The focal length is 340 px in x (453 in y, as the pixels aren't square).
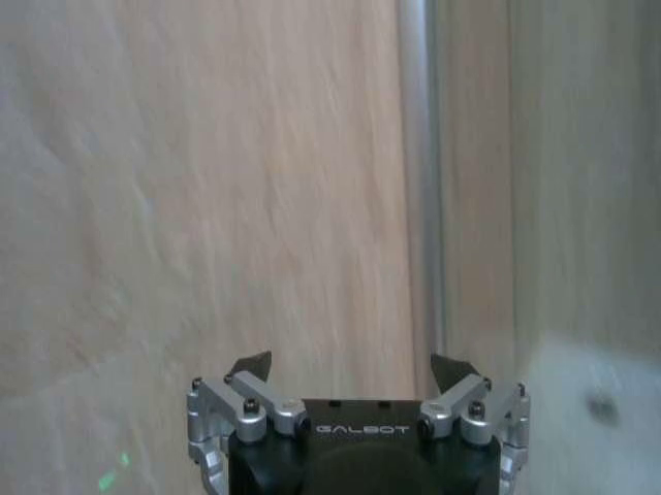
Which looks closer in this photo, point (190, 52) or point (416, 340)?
point (190, 52)

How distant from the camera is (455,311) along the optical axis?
18.72 inches

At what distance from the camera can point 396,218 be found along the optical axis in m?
0.448

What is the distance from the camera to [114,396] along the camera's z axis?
0.231m

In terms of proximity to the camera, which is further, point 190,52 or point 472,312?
point 472,312

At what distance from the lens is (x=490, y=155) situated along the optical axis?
1.378 feet

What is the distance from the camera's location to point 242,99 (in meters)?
0.286

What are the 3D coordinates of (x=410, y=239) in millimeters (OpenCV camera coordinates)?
(111, -16, 476)

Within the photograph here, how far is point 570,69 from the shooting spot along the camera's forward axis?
353 millimetres

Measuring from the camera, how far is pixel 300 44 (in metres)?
0.325

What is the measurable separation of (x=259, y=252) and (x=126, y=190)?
11.2 cm

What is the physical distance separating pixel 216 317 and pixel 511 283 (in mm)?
354

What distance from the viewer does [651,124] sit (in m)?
0.322

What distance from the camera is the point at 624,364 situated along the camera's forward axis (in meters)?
0.359

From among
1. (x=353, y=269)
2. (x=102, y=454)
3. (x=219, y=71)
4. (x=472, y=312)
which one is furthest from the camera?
(x=472, y=312)

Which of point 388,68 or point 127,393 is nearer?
point 127,393

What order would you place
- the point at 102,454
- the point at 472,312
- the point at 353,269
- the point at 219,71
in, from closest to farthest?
the point at 102,454, the point at 219,71, the point at 353,269, the point at 472,312

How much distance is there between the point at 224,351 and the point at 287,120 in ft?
0.557

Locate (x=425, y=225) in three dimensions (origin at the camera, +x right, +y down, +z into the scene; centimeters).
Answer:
(13.2, -3.1, 47.7)

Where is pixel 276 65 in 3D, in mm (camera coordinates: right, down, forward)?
(-52, -131, 307)

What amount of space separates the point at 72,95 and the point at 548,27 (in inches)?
17.37

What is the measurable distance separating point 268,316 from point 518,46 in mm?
362

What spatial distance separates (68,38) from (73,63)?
1.1cm
